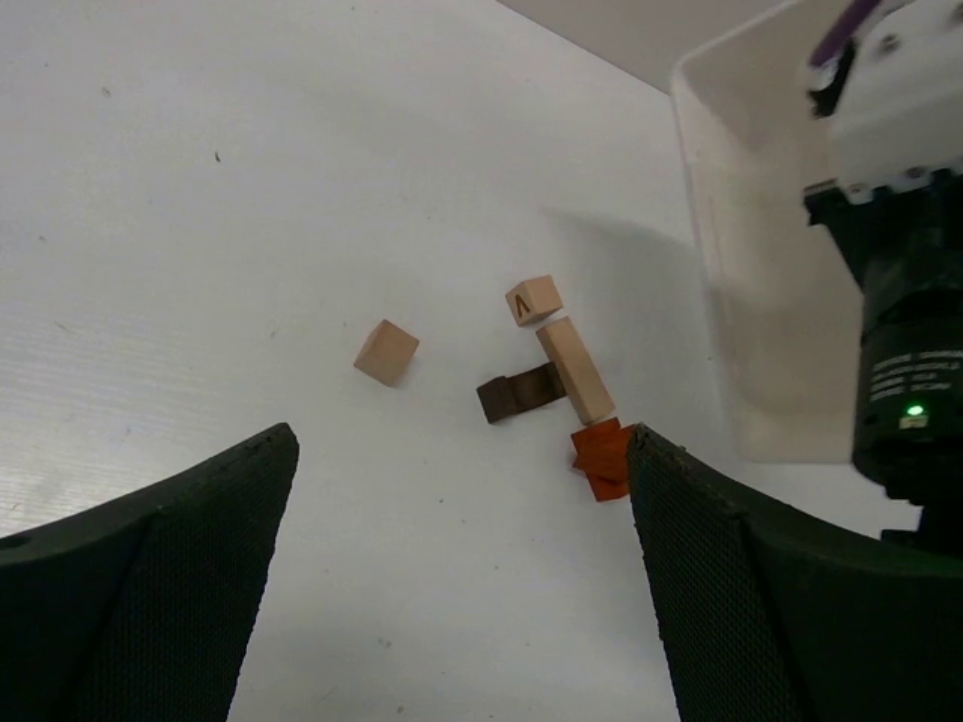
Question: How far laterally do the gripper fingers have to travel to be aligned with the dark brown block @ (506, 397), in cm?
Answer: Right by 2.3 cm

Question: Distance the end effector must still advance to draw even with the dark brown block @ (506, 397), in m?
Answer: Roughly 0.177 m

